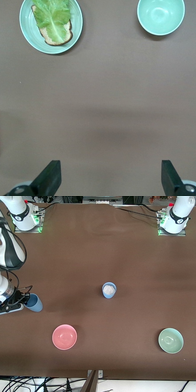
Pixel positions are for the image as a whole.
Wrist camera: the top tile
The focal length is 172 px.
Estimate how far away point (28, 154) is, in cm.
63.2
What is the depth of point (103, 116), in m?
0.596
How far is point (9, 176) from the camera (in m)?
0.650
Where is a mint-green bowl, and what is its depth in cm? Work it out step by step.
Position in the image: (160, 11)
Edges: (137, 13), (184, 13)
Size in pixels = 184 - 137 = 47 px
Real size ≈ 13.5 cm
Distance = focal length × real size / size in pixels = 172 × 13.5 / 47 = 49.4 cm
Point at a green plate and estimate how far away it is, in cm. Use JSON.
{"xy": [74, 33], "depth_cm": 54.8}
